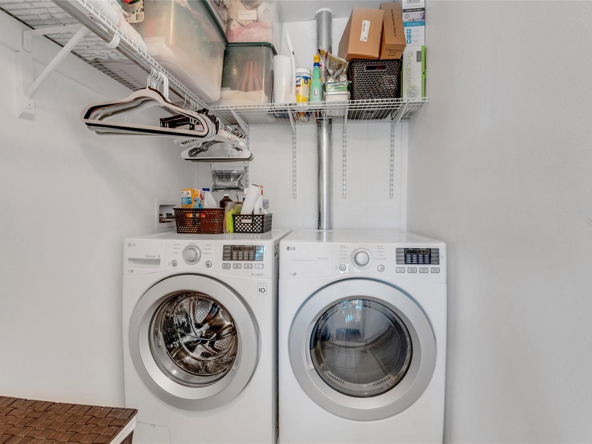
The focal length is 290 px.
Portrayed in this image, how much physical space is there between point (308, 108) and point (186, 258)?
1.09 m

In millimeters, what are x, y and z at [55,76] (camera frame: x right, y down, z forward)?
(-917, -554, 1070)

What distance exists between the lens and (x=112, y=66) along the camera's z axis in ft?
4.11

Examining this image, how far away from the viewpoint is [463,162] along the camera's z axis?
1.21 metres

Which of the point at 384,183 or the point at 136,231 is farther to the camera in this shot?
the point at 384,183

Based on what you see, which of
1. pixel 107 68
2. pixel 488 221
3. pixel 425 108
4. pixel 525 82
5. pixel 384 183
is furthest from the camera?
pixel 384 183

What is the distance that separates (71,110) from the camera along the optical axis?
1.15 meters

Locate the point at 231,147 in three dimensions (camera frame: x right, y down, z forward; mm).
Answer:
(-354, -408, 1562)

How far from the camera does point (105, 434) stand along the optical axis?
719 mm

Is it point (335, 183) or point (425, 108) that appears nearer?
point (425, 108)

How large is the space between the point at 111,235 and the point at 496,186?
5.28ft

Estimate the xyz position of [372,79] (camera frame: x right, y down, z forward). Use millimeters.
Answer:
(441, -820, 1655)

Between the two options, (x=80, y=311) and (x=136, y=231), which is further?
(x=136, y=231)

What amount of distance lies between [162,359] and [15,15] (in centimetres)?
141

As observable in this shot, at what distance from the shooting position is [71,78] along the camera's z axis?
3.74 feet

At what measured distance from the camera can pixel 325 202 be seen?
1.97m

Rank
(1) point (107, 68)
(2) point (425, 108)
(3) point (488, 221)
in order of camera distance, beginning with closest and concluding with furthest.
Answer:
(3) point (488, 221)
(1) point (107, 68)
(2) point (425, 108)

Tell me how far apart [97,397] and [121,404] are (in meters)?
0.18

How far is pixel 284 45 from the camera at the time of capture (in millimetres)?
2046

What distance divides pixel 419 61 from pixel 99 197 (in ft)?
5.94

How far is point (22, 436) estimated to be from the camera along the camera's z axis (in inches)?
26.6

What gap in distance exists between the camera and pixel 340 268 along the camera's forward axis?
4.00ft

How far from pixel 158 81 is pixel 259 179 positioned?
1003 millimetres
